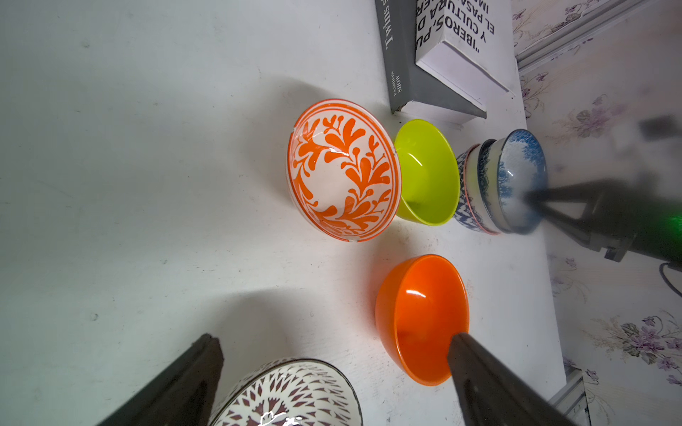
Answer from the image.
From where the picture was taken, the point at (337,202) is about 239 mm away.
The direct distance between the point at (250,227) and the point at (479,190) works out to 254 mm.
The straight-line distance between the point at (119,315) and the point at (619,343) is 848 mm.
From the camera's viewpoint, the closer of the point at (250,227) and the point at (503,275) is the point at (250,227).
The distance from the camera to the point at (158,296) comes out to 165 mm.
